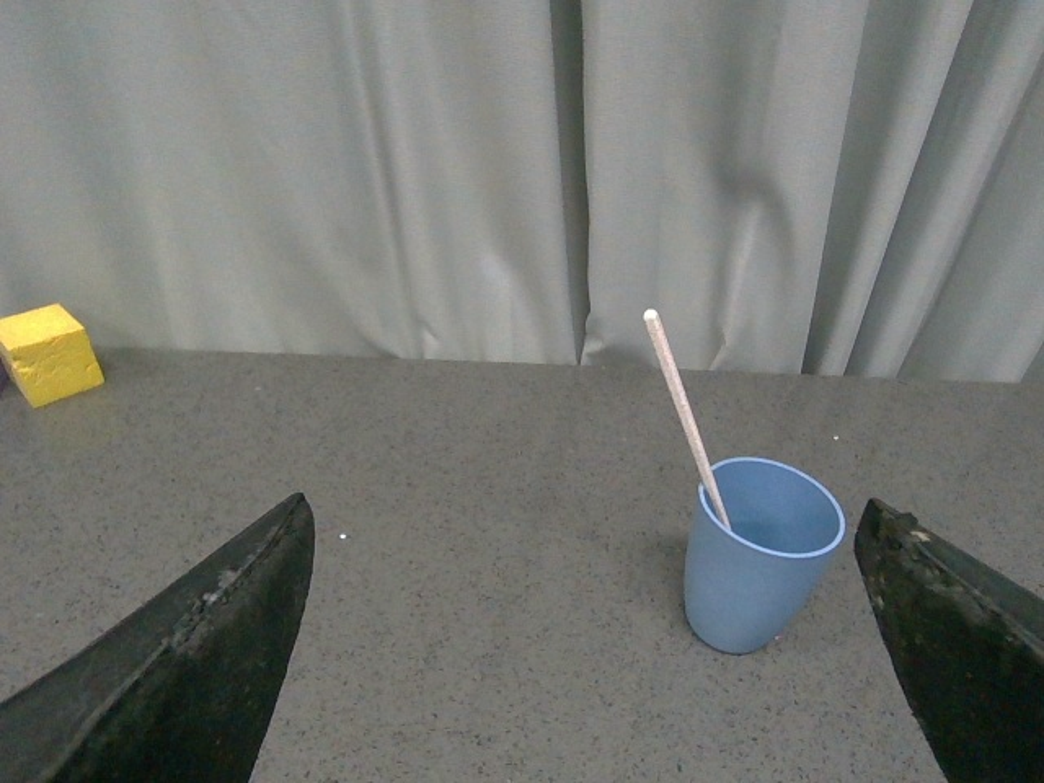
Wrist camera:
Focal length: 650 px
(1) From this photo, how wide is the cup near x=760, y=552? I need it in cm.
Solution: 7.1cm.
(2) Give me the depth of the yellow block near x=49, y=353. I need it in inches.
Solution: 22.1in.
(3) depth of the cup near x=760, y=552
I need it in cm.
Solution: 32.4cm.
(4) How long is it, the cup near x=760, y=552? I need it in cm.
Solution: 11.8cm.
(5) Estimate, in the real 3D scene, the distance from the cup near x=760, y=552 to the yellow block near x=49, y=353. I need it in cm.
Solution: 59.2cm.
